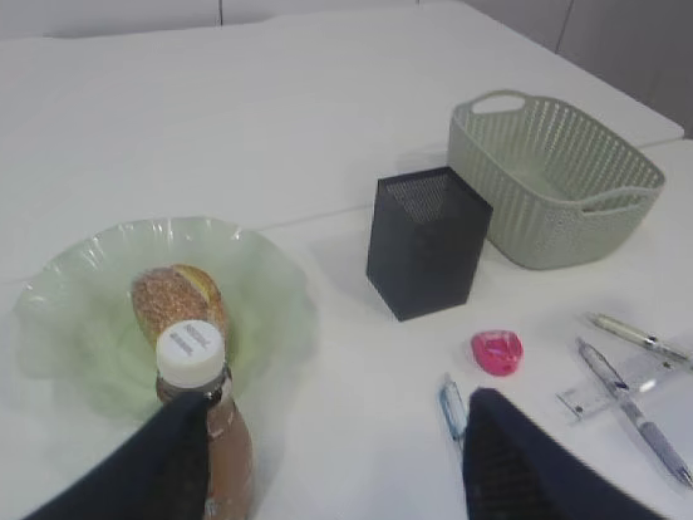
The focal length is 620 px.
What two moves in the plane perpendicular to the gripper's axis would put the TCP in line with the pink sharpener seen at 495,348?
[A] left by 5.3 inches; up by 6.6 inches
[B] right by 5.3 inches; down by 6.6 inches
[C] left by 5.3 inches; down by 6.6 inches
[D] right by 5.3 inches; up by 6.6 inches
[B]
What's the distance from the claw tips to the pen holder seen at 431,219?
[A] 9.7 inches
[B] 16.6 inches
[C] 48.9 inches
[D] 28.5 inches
[B]
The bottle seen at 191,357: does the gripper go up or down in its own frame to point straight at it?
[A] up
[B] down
[B]
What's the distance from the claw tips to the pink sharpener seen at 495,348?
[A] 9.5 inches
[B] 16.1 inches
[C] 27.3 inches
[B]
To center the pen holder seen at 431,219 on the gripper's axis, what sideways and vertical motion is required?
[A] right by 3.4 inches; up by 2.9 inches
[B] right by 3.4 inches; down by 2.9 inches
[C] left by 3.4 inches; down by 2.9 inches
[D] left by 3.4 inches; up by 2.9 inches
[B]
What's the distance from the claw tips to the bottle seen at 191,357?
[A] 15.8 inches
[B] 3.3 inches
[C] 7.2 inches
[C]
